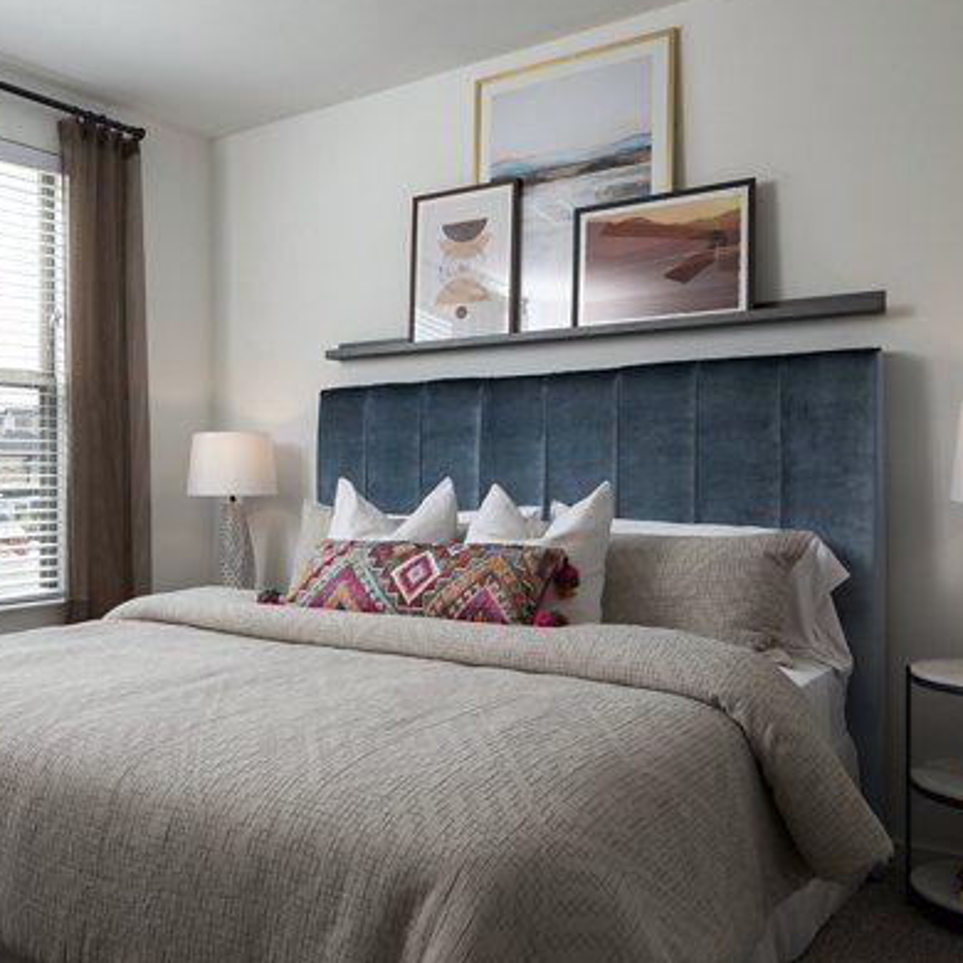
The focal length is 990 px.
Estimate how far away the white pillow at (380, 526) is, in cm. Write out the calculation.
Edges: (332, 510), (458, 510)
Actual size ≈ 38.6 cm
Size in the image = 458 - 332 = 126 px
Distance from the camera = focal length * actual size / size in the image = 990 * 38.6 / 126 = 303.3 cm
